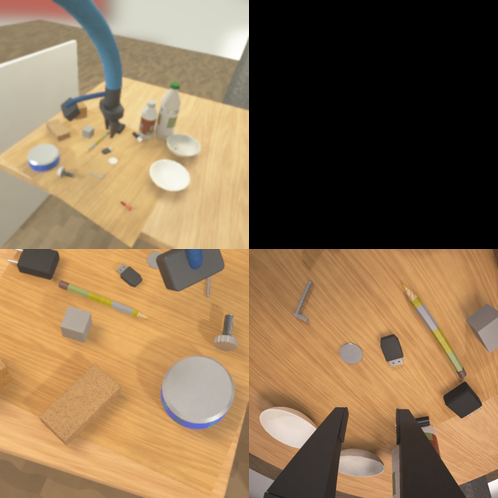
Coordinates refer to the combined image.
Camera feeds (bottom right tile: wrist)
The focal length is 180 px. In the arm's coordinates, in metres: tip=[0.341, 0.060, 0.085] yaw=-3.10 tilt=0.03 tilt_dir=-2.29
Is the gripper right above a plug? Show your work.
Plug: at (391, 349)
Spot straight below the gripper: (376, 347)
Error right in the picture: about 0.015 m
Error up in the picture: about 0.001 m
Picture right, in the arm's axes = (cos(yaw), sin(yaw)) = (cos(-3.10), sin(-3.10)) = (-0.999, -0.042)
Picture up, in the arm's axes = (-sin(yaw), cos(yaw)) = (0.042, -0.999)
Move = error right * picture right + error up * picture up = 0.015 * (-0.999, -0.042) + 0.001 * (0.042, -0.999) = (-0.015, -0.002) m
Target = tip + move = (0.341, 0.060) + (-0.015, -0.002) = (0.326, 0.058) m
Length of the move = sqrt((-0.015)^2 + (-0.002)^2) = 0.015 m
Lined up (within 0.02 m)? 0.015 < 0.02, so yes
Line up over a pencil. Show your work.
Pencil: at (435, 331)
Spot straight below the gripper: (376, 347)
Error right in the picture: about 0.057 m
Error up in the picture: about 0.025 m
Picture right, in the arm's axes = (cos(yaw), sin(yaw)) = (cos(-3.10), sin(-3.10)) = (-0.999, -0.042)
Picture up, in the arm's axes = (-sin(yaw), cos(yaw)) = (0.042, -0.999)
Move = error right * picture right + error up * picture up = 0.057 * (-0.999, -0.042) + 0.025 * (0.042, -0.999) = (-0.056, -0.027) m
Target = tip + move = (0.341, 0.060) + (-0.056, -0.027) = (0.285, 0.033) m
Length of the move = sqrt((-0.056)^2 + (-0.027)^2) = 0.062 m
Lined up before the move (within 0.02 m)? 0.062 >= 0.02, so no
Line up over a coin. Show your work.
Coin: at (351, 353)
Spot straight below the gripper: (376, 347)
Error right in the picture: about -0.028 m
Error up in the picture: about -0.007 m
Picture right, in the arm's axes = (cos(yaw), sin(yaw)) = (cos(-3.10), sin(-3.10)) = (-0.999, -0.042)
Picture up, in the arm's axes = (-sin(yaw), cos(yaw)) = (0.042, -0.999)
Move = error right * picture right + error up * picture up = -0.028 * (-0.999, -0.042) + (-0.007) * (0.042, -0.999) = (0.028, 0.008) m
Target = tip + move = (0.341, 0.060) + (0.028, 0.008) = (0.369, 0.068) m
Length of the move = sqrt(0.028^2 + 0.008^2) = 0.029 m
Lined up before the move (within 0.02 m)? 0.029 >= 0.02, so no
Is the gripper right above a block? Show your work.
Block: at (489, 327)
Spot straight below the gripper: (376, 347)
Error right in the picture: about 0.102 m
Error up in the picture: about 0.042 m
Picture right, in the arm's axes = (cos(yaw), sin(yaw)) = (cos(-3.10), sin(-3.10)) = (-0.999, -0.042)
Picture up, in the arm's axes = (-sin(yaw), cos(yaw)) = (0.042, -0.999)
Move = error right * picture right + error up * picture up = 0.102 * (-0.999, -0.042) + 0.042 * (0.042, -0.999) = (-0.100, -0.046) m
Target = tip + move = (0.341, 0.060) + (-0.100, -0.046) = (0.241, 0.014) m
Length of the move = sqrt((-0.100)^2 + (-0.046)^2) = 0.110 m
Lined up (within 0.02 m)? 0.110 >= 0.02, so no
